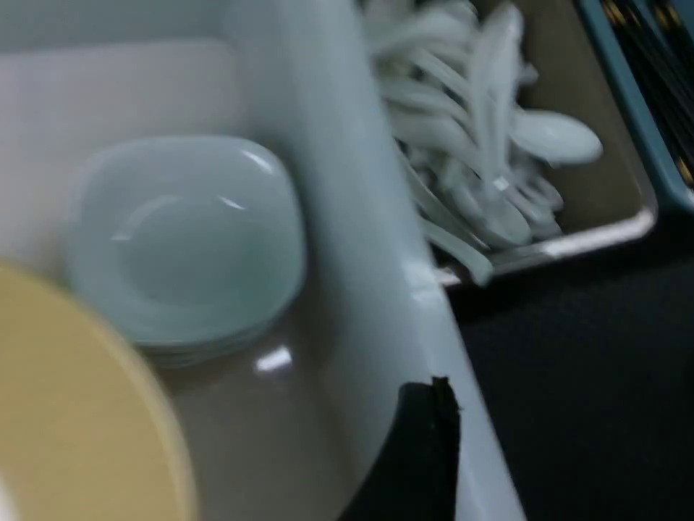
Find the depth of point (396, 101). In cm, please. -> Roughly 45.6 centimetres
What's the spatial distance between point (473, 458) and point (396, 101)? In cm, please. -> Roughly 26.0 centimetres
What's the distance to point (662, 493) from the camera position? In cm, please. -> Roughly 46.9 centimetres
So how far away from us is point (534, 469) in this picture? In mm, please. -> Roughly 448 millimetres
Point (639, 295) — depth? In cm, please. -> Roughly 52.4 centimetres
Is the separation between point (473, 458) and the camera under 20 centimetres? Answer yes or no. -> No
